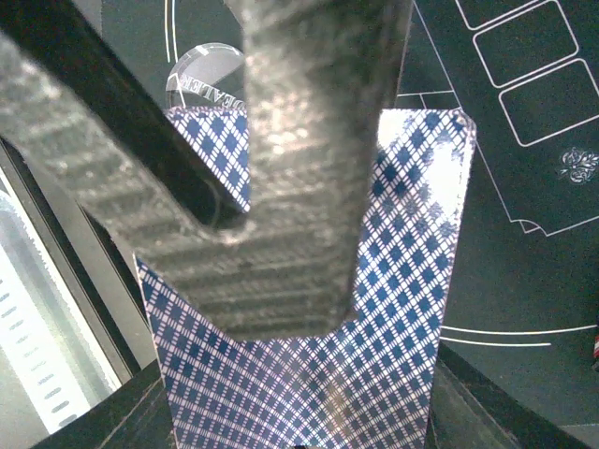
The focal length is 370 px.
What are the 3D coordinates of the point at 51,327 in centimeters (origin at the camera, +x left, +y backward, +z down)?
(17.3, -25.7, 7.2)

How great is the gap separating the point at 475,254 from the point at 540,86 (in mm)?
98

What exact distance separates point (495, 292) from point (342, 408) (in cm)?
16.4

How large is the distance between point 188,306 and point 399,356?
0.140ft

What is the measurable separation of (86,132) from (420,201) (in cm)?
5.1

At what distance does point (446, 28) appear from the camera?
0.204 metres

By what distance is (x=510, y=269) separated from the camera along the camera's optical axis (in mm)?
203

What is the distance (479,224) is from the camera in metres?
0.205

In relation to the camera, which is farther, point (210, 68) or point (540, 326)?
point (210, 68)

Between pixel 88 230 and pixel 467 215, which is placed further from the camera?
pixel 88 230

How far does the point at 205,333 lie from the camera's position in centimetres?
7.1

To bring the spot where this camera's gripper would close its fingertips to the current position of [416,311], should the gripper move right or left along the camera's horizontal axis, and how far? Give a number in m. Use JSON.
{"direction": "right", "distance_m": 0.020}

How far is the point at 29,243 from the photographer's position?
258mm

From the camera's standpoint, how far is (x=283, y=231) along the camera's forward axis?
0.037 meters

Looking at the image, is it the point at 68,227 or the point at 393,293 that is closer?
the point at 393,293

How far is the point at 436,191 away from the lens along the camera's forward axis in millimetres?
63

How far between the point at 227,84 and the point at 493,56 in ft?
0.502

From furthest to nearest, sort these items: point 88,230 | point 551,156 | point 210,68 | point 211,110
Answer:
point 88,230 > point 210,68 > point 551,156 > point 211,110

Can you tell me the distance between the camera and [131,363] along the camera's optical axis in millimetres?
249

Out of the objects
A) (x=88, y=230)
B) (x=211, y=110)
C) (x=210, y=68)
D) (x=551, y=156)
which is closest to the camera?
(x=211, y=110)

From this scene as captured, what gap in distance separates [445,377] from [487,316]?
6.25 inches

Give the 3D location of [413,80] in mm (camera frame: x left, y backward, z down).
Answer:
(-67, -209, -83)

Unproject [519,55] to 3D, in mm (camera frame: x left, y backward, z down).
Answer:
(-123, -198, -93)

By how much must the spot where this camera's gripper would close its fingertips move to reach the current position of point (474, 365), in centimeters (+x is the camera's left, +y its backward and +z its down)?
(-9.9, -11.2, 4.7)

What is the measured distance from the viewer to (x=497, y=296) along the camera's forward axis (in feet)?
0.671

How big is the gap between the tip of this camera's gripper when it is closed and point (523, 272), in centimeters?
16.3

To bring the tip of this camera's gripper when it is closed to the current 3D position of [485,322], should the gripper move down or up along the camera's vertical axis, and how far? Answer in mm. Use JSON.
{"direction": "down", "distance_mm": 21}
